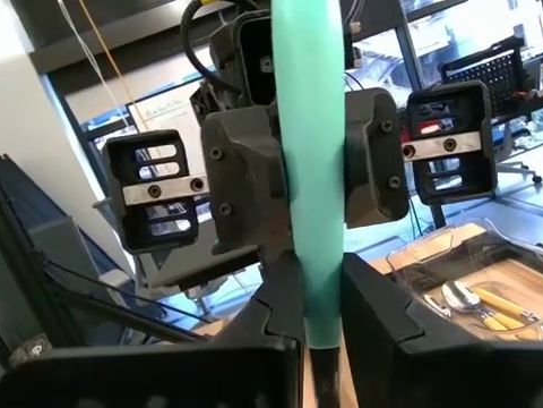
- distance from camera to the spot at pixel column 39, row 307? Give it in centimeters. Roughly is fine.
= 57
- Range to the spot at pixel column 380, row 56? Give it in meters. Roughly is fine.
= 3.47
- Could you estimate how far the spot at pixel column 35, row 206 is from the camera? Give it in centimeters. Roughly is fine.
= 290
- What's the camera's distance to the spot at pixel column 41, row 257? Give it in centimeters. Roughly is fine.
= 57
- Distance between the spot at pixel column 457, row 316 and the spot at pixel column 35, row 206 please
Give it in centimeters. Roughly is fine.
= 317
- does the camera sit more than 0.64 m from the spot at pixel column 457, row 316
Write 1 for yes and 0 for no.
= 0
